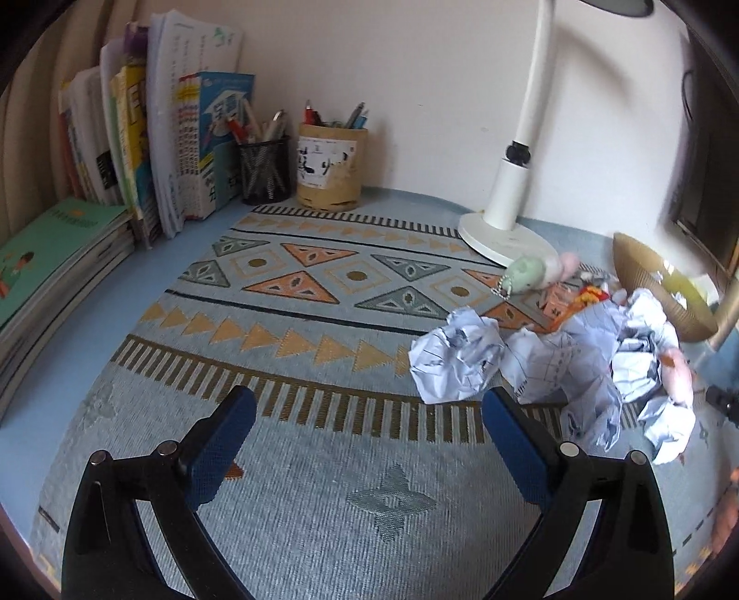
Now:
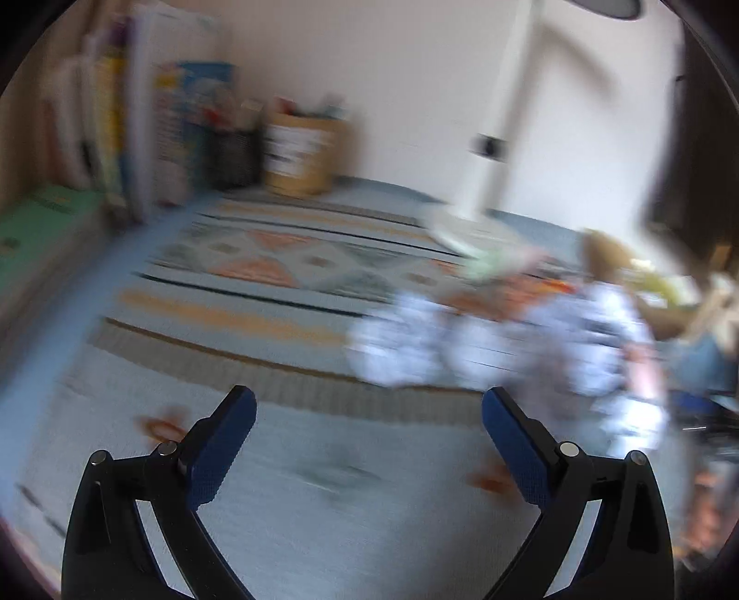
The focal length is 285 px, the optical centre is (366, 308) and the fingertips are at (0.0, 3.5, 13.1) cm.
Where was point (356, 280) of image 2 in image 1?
[395, 294]
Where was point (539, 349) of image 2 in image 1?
[576, 358]
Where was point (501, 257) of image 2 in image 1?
[533, 265]
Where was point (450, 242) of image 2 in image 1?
[483, 252]
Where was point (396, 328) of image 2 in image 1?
[440, 343]
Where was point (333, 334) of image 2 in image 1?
[375, 351]
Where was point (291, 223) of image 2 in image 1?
[324, 236]
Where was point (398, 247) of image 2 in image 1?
[433, 258]
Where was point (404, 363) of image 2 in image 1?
[449, 379]
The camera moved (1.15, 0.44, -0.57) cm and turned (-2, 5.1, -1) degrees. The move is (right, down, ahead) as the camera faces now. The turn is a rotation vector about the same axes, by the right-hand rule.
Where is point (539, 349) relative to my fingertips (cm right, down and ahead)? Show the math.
Match in image 1: (576, 358)
Lens distortion: too large to triangulate
Depth by eye ≈ 18.8 cm
Right of the camera ≈ 13.3 cm
Down from the camera ≈ 3.1 cm
Offset = (right, down, depth) - fingertips = (13.3, 3.1, 18.8) - (0.0, 3.5, 13.1) = (13.3, -0.4, 5.7) cm
Would the fingertips close on that exact spot? no
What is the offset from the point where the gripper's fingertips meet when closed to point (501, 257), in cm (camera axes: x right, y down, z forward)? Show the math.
Match in image 1: (533, 265)
Lens distortion: too large to triangulate
Depth by eye ≈ 25.1 cm
Right of the camera ≈ 13.1 cm
Down from the camera ≈ -4.9 cm
Offset = (right, down, depth) - fingertips = (13.1, -4.9, 25.1) - (0.0, 3.5, 13.1) = (13.1, -8.4, 12.0) cm
Would the fingertips close on that exact spot? no
